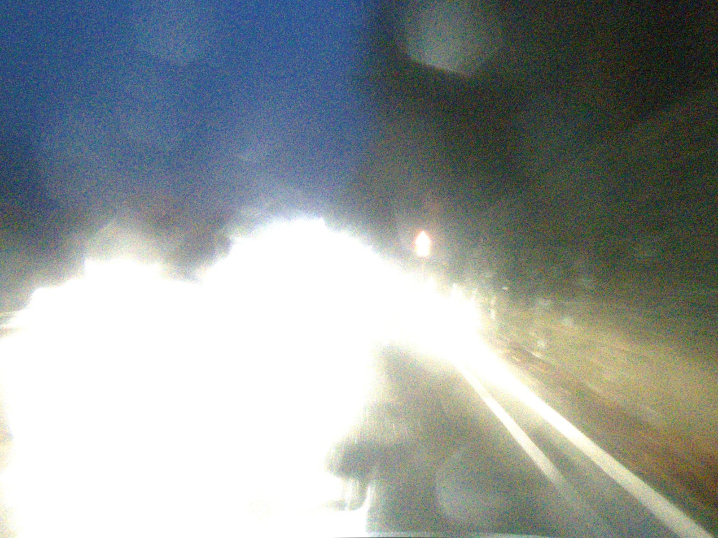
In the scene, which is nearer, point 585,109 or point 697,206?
point 697,206

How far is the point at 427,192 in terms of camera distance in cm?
4439

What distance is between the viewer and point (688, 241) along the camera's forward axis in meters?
6.30

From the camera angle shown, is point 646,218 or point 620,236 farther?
point 620,236

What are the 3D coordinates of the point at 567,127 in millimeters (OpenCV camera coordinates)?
(5743, -3694, 19654)

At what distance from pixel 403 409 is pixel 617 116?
9081 millimetres

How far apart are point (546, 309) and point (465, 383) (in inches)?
95.2

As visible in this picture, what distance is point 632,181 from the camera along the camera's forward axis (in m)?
7.88

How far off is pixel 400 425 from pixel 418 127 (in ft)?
82.4

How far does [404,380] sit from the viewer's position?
31.9 ft

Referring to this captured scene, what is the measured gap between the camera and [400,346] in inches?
548

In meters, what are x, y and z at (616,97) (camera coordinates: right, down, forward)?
(5.23, -3.32, 14.50)

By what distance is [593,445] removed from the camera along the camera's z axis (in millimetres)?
6082

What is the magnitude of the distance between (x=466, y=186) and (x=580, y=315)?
30.3m

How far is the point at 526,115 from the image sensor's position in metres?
22.0

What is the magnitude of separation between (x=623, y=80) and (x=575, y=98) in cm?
385

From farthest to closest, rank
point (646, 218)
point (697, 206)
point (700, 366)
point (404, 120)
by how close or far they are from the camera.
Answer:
point (404, 120)
point (646, 218)
point (697, 206)
point (700, 366)

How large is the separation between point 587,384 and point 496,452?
9.62ft

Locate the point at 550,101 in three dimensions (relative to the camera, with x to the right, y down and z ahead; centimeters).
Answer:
(523, -434, 1949)

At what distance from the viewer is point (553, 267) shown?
36.0ft

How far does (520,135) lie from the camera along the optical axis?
1078 inches

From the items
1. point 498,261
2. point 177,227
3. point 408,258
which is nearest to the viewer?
point 498,261

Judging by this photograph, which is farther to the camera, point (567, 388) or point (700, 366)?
point (567, 388)
